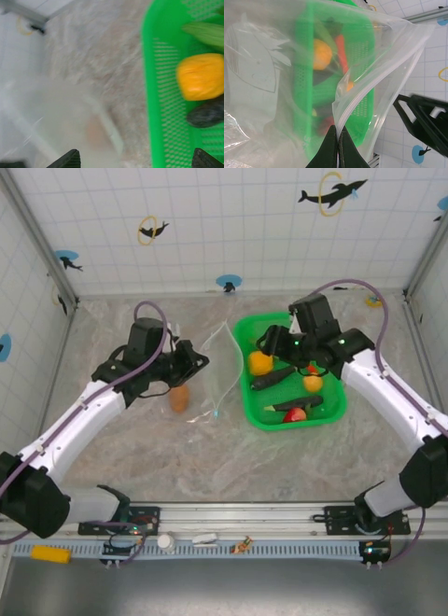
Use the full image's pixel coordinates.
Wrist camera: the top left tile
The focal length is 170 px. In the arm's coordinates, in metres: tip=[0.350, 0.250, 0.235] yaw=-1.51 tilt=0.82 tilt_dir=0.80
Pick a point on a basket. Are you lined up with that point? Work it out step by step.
Basket: pixel (151, 122)
Spot straight below the gripper: (215, 131)
Offset right in the image ≈ -0.066 m
Offset up in the image ≈ 0.016 m
Image right, in the arm's axes = (cos(yaw), sin(yaw)) = (cos(-1.51), sin(-1.51)) = (0.061, -0.998)
Image up, in the arm's axes = (-sin(yaw), cos(yaw)) = (0.998, 0.061)
Move = offset right * image right + offset up * image up = -0.066 * (0.061, -0.998) + 0.016 * (0.998, 0.061) = (0.012, 0.067) m
New position = tip + move = (0.350, 0.250) + (0.012, 0.067) = (0.362, 0.317) m
Distance to move = sqrt(0.012^2 + 0.067^2) = 0.068 m
Lined up (within 0.02 m)? 0.068 >= 0.02, so no
